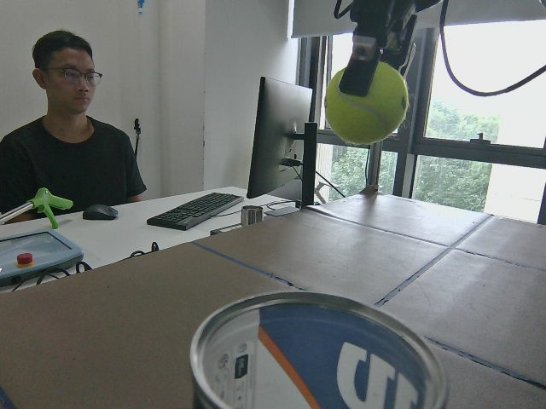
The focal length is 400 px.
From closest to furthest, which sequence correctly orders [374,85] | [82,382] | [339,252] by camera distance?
[374,85]
[82,382]
[339,252]

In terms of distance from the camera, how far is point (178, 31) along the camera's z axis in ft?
7.861

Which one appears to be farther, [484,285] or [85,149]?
[85,149]

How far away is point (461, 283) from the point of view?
26.97 inches

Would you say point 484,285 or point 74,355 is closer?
point 74,355

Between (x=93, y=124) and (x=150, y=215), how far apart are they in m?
0.420

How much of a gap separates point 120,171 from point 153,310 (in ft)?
3.533

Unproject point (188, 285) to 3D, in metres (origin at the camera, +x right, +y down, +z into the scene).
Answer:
(-0.133, 0.123, 0.626)

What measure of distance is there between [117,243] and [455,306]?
0.836 m

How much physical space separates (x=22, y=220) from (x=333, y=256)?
0.983 metres

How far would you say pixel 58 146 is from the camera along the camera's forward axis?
1345mm

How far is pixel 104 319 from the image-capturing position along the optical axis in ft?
1.702

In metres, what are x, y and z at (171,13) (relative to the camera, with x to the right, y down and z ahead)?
(-0.614, -1.173, 2.399)

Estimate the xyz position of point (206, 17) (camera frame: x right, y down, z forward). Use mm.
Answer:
(-388, -1092, 2284)

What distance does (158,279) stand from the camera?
2.112 ft

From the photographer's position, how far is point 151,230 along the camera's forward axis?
1182 mm

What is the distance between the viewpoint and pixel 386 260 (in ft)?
2.547

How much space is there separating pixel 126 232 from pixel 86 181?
0.363m

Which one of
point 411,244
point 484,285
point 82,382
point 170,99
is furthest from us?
point 170,99

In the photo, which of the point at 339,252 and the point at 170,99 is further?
the point at 170,99

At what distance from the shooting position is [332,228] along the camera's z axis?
3.153ft

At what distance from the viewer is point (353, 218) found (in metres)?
1.056

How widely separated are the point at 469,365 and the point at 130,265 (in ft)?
1.760
